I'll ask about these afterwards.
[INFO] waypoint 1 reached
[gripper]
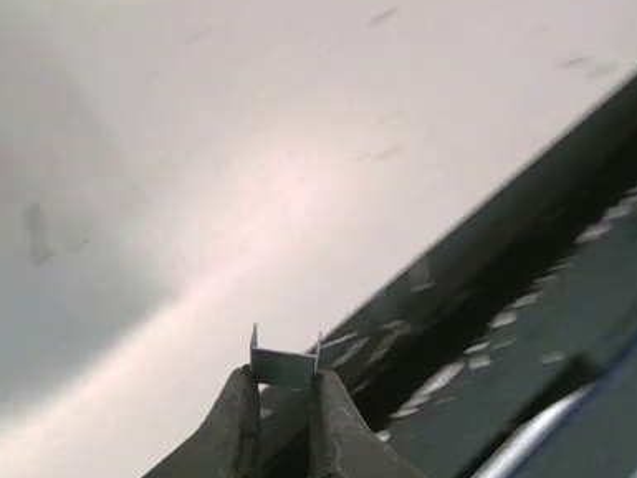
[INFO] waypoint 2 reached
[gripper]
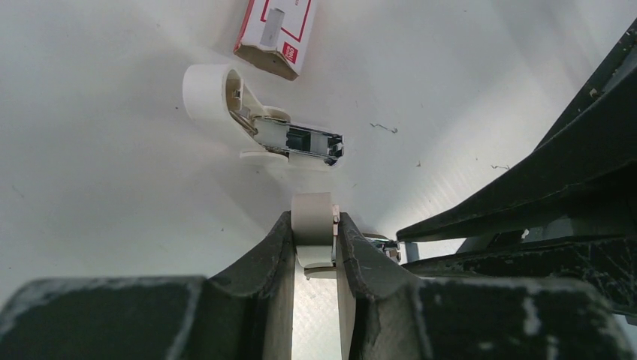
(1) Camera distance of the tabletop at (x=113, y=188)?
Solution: 0.155 meters.
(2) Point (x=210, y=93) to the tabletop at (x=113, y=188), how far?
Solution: 0.082 meters.
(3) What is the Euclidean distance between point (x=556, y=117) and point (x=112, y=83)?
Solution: 0.371 meters.
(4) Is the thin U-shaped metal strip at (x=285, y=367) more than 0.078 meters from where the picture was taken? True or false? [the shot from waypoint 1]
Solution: True.
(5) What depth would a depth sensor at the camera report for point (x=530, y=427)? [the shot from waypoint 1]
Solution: 0.266 meters.
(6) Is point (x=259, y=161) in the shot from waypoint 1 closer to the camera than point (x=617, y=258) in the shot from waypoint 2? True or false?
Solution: False.
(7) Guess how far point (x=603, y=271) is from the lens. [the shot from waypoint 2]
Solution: 0.085 meters.
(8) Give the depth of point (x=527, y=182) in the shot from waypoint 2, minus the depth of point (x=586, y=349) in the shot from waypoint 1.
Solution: -0.166 meters.
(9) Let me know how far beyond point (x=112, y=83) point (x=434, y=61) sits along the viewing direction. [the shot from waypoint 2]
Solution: 0.095 meters.
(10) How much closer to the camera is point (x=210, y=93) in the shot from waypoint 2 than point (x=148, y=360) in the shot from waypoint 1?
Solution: 0.067 meters.
